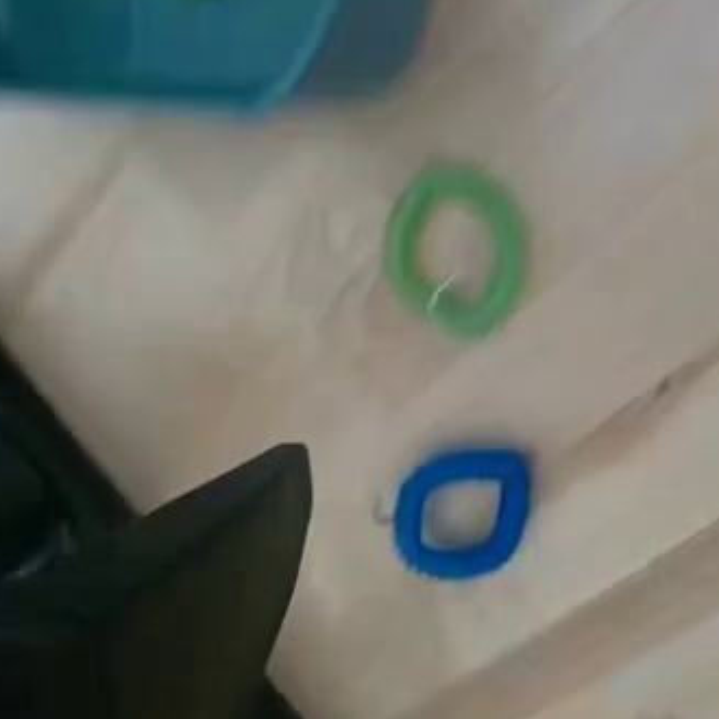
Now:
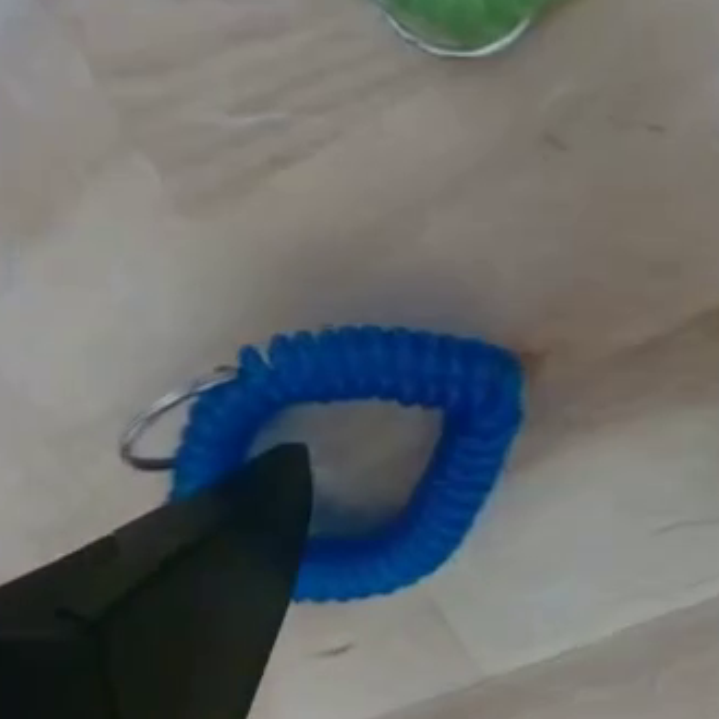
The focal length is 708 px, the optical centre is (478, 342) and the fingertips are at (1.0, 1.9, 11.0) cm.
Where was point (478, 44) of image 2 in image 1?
[483, 335]
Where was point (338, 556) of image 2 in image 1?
[465, 555]
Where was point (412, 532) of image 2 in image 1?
[496, 540]
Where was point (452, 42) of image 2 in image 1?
[473, 336]
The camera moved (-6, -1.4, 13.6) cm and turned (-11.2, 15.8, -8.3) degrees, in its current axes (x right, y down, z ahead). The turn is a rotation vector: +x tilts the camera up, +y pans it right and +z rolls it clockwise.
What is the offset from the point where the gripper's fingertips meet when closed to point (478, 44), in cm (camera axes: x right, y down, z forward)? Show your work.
Same point in image 1: (483, 335)
Lens distortion: small
Corrected for the turn = (483, 335) rotated by (11.2, -15.8, 8.3) degrees = (293, 177)
Parallax in x = 293 − 478 = -185 px
Pixels from centre = 293 − 478 = -185 px
Depth = (focal length × move right − pixels from centre × move ahead) ÷ parallax = (708 × (-6) − (-185) × 13.6) ÷ (-185) = (-4248 − (-2516)) ÷ (-185) = -1732 ÷ (-185) = 9.4 cm
Right of the camera = (x − centre x) × depth ÷ focal length = (478 − 478) × 9.4 ÷ 708 = 0.0 cm
Down from the camera = (y − centre y) × depth ÷ focal length = (44 − 342) × 9.4 ÷ 708 = -4.0 cm
Offset = (right, down, depth) − fingertips = (0.0, -4.0, 9.4) − (1.0, 1.9, 11.0) = (-1.0, -5.9, -1.6) cm
If I closed now, would that point be between the fingertips? no
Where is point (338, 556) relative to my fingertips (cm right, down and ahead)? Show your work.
Same point in image 1: (465, 555)
Lens distortion: small
Corrected for the turn = (465, 555) rotated by (11.2, -15.8, 8.3) degrees = (246, 399)
Parallax in y = 399 − 556 = -157 px
Pixels from centre = 399 − 342 = 57 px
Depth = (focal length × move down − pixels from centre × move ahead) ÷ parallax = (708 × (-1.4) − 57 × 13.6) ÷ (-157) = (-991.2 − 775.2) ÷ (-157) = -1766.4 ÷ (-157) = 11.3 cm
Right of the camera = (x − centre x) × depth ÷ focal length = (338 − 478) × 11.3 ÷ 708 = -2.2 cm
Down from the camera = (y − centre y) × depth ÷ focal length = (556 − 342) × 11.3 ÷ 708 = 3.4 cm
Offset = (right, down, depth) − fingertips = (-2.2, 3.4, 11.3) − (1.0, 1.9, 11.0) = (-3.2, 1.5, 0.3) cm
If I closed now, would that point be between the fingertips? maybe
